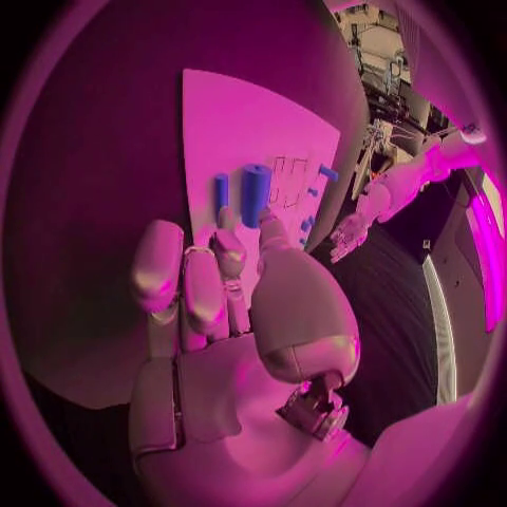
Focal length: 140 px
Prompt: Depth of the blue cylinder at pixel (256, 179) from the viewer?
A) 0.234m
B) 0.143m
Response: B

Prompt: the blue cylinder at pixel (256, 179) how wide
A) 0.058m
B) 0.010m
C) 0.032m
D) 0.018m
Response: C

